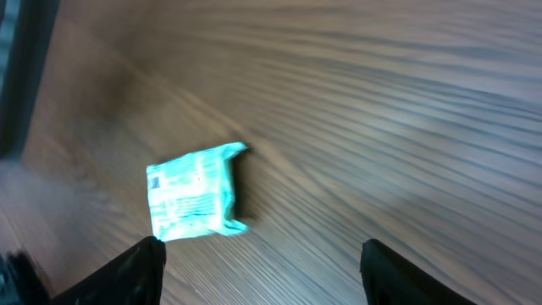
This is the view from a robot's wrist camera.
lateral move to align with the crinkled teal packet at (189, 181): 7 cm to the left
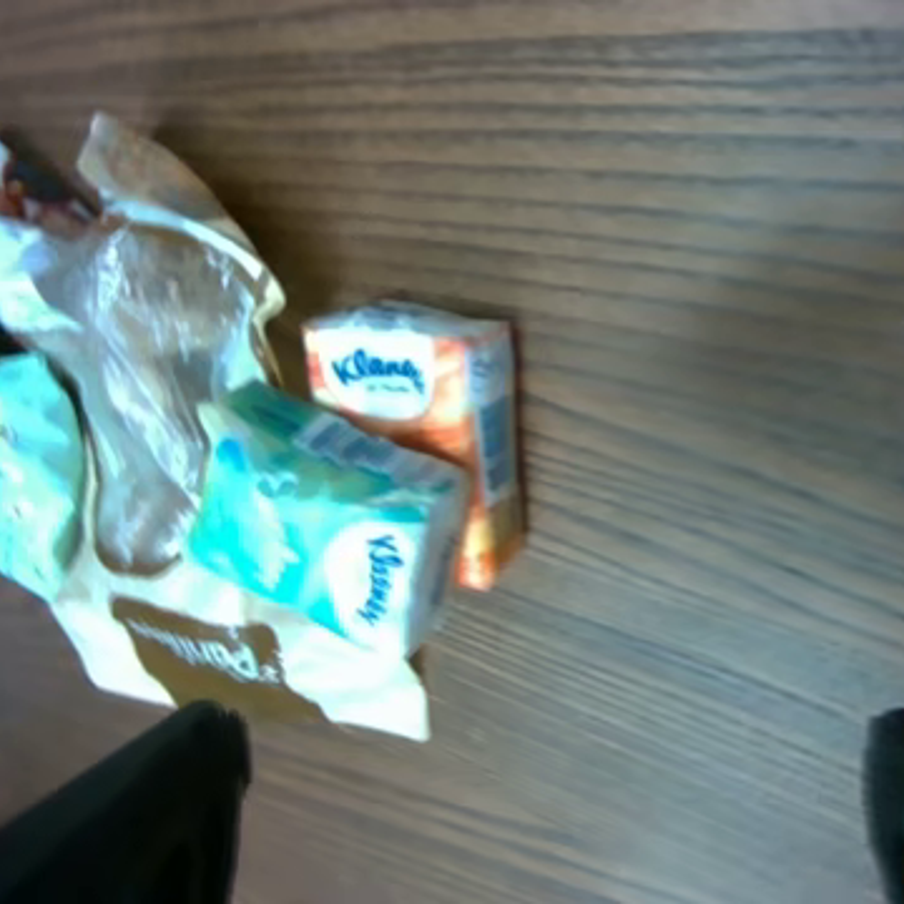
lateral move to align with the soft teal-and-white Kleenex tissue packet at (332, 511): 6 cm to the left
